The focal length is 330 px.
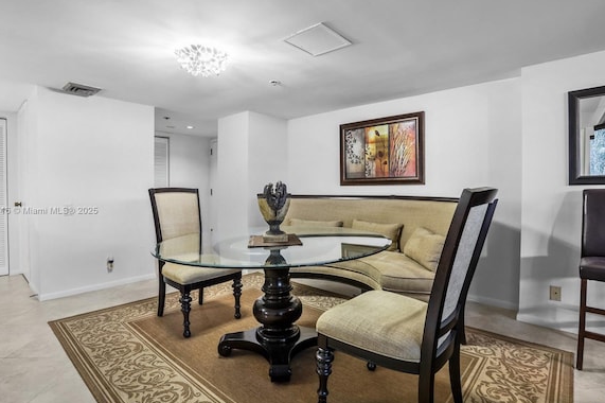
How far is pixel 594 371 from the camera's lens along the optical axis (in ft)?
6.49

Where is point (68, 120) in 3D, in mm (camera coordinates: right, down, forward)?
(-2500, -862, 3505)

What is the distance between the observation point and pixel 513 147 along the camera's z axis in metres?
3.07

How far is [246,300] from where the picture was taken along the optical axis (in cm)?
328

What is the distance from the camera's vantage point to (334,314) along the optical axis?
5.26ft

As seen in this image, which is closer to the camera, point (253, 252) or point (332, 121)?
point (253, 252)

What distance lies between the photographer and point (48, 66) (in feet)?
9.06

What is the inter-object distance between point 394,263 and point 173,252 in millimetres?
1757

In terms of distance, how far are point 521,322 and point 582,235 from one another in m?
0.88

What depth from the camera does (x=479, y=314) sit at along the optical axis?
2.95m

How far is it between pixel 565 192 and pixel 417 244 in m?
1.18

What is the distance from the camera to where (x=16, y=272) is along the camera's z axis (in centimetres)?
440

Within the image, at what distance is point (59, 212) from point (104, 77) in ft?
4.99

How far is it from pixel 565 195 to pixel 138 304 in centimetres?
386

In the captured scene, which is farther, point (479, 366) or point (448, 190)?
point (448, 190)

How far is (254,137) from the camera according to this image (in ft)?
14.8

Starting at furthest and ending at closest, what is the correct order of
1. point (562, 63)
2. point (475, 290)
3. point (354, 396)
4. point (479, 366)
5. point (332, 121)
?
point (332, 121), point (475, 290), point (562, 63), point (479, 366), point (354, 396)

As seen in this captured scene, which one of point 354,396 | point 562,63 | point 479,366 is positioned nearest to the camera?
point 354,396

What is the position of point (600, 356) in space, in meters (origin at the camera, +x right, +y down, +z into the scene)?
(1.98, 1.03, 2.15)

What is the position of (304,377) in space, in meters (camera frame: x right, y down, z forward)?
(0.01, 1.05, 1.92)

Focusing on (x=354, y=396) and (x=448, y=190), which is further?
(x=448, y=190)

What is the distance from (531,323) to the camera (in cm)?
271

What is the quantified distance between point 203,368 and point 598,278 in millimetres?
2482
